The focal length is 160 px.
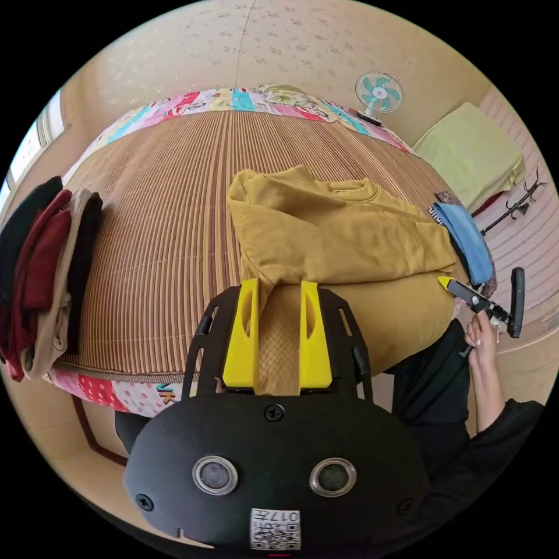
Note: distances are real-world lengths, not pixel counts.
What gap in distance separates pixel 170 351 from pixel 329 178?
401 millimetres

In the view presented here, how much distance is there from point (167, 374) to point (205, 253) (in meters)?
0.14

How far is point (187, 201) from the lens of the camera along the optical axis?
0.682ft

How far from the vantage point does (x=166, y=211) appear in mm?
196

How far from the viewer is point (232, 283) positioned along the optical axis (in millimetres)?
175

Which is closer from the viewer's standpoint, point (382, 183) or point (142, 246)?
point (142, 246)

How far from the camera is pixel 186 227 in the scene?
0.19 meters

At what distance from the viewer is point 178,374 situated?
133 mm

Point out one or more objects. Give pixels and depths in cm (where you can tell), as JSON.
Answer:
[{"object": "striped bed mat", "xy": [163, 233], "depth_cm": 18.3}, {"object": "brown long sleeve shirt", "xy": [338, 233]}, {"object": "fan", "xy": [379, 93]}]

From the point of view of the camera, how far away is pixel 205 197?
217 millimetres

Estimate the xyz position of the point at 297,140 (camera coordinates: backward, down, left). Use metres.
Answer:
(-0.351, -0.395, -0.043)

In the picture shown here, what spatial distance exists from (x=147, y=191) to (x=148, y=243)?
12.9 cm

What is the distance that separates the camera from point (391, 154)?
1.588 feet

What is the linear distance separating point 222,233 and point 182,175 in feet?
0.56

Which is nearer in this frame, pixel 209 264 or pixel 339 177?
pixel 209 264

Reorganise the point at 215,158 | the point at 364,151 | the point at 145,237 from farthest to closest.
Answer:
the point at 364,151, the point at 215,158, the point at 145,237

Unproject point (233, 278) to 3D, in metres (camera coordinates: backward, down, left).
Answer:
(-0.178, -0.007, 0.054)

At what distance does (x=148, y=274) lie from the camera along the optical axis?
161 mm
